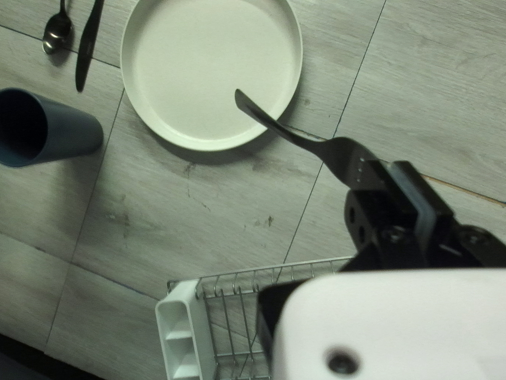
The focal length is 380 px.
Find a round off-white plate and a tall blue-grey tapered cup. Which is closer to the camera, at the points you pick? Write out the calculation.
Round off-white plate: at (212, 62), depth ≈ 53.6 cm
Tall blue-grey tapered cup: at (68, 133), depth ≈ 47.1 cm
Comparison: 47.1 < 53.6
Answer: tall blue-grey tapered cup
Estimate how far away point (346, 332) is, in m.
0.071
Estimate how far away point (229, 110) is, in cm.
53.9
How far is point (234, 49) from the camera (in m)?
0.530
